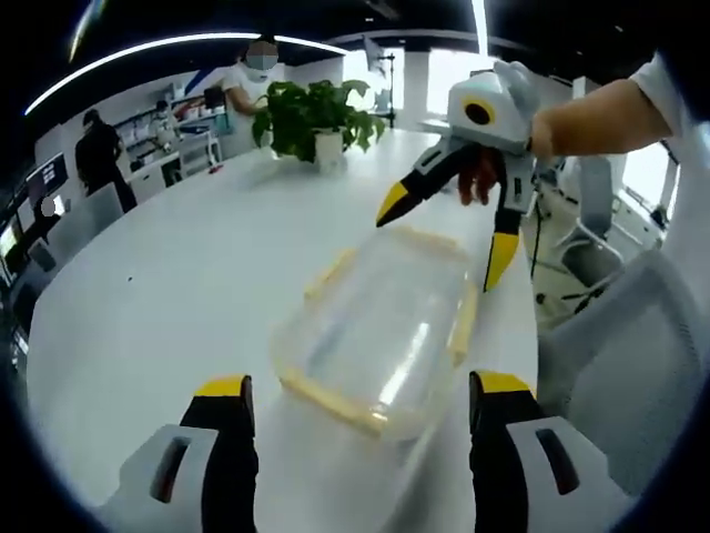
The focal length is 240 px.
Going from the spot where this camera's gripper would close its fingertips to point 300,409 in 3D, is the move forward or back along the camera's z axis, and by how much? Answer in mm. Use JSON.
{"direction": "forward", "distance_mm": 36}

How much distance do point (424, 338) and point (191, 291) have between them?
0.967 feet

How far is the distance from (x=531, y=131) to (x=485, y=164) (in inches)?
2.59

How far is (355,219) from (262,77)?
1.420 metres

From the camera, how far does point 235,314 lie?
0.766 feet

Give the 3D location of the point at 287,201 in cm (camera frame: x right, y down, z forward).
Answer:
(-15.3, -13.6, 46.3)

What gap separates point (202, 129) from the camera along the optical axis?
341.8cm

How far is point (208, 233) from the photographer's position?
0.371 m

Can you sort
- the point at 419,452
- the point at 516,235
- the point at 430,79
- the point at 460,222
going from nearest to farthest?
1. the point at 419,452
2. the point at 516,235
3. the point at 460,222
4. the point at 430,79

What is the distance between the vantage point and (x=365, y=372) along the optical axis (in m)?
0.190

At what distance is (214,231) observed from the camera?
376mm

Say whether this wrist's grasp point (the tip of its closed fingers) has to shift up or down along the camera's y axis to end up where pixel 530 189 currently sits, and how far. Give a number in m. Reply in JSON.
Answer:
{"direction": "up", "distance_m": 0.115}

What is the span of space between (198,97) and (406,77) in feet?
14.759

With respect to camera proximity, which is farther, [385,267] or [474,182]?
[385,267]

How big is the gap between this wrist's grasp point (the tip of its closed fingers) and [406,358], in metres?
0.093

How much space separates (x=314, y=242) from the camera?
341 millimetres

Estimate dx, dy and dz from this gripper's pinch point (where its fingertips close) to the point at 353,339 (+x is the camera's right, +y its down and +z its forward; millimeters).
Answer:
(-5, 18, 92)

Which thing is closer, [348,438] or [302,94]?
[348,438]

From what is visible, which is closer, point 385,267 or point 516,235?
point 516,235

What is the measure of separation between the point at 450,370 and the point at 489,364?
42 millimetres

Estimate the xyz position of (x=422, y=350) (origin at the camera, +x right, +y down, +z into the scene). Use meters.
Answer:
(0.057, 0.078, 0.206)

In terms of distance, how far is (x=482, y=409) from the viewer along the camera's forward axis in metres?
0.073

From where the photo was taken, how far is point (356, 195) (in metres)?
0.476

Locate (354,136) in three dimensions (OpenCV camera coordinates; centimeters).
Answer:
(-1.9, -38.6, 62.0)

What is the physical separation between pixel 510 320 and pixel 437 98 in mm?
5417

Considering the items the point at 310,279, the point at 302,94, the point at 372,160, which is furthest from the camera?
the point at 372,160

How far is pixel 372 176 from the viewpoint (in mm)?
587
